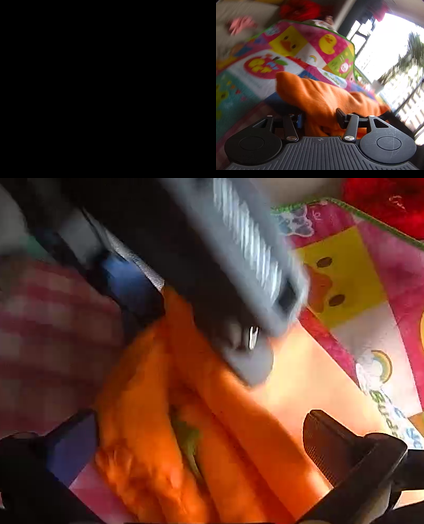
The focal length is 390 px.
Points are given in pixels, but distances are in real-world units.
Point 28,458 lies at a distance from point 366,391 of about 13.1 inches.
Straight-line distance, point 348,179 to point 269,261: 44.7 inches.
Point 366,391 and point 262,207 differ in depth, and the closer of them is point 262,207.
From the lens, point 269,261 is about 3.6 inches away.
Along the optical axis, point 348,179 lies beyond point 24,318 by 33.3 inches.
In the real scene, point 24,318 and point 315,441 are separated by 6.2 inches, point to point.
